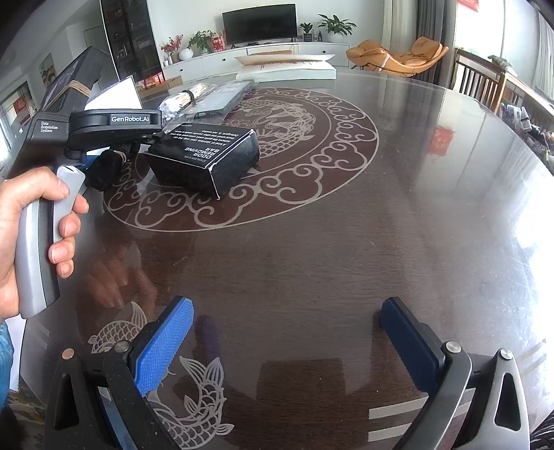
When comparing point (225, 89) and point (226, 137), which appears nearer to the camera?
point (226, 137)

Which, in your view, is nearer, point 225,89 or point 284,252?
point 284,252

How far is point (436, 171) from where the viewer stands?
187mm

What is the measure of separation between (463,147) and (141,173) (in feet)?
1.406

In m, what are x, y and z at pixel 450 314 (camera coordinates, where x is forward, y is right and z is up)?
(0.102, 0.110, -0.056)

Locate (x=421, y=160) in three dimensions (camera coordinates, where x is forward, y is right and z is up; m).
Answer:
(0.200, 0.156, 0.072)

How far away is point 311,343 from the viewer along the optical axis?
10.8 cm

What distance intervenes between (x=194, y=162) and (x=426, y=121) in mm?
334

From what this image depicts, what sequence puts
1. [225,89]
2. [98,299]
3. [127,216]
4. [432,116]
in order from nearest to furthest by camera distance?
[98,299] < [127,216] < [432,116] < [225,89]

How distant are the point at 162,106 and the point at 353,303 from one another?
0.375 meters

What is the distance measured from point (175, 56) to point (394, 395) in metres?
3.619

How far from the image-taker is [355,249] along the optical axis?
0.466ft

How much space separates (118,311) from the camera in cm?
12.7

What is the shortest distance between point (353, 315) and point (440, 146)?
0.248 metres

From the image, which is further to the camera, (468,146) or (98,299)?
(468,146)

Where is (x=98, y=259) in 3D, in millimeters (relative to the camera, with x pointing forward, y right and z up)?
(159, -168, -30)

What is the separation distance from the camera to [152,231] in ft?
0.564

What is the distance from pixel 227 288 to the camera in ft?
0.440

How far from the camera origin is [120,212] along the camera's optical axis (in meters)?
0.195

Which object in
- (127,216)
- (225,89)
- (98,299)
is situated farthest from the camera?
(225,89)

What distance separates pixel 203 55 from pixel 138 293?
3.164 meters

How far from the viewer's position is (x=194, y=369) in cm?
10.2

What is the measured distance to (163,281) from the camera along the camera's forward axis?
14.0cm
